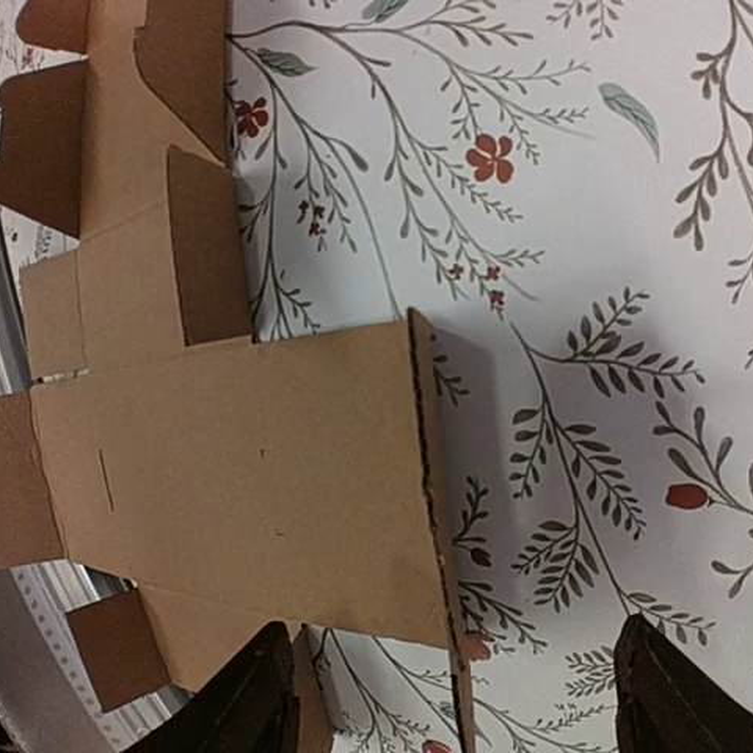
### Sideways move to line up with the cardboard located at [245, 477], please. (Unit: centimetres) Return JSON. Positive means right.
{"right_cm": -7.0}

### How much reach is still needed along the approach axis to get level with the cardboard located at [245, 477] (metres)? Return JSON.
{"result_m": 0.079}

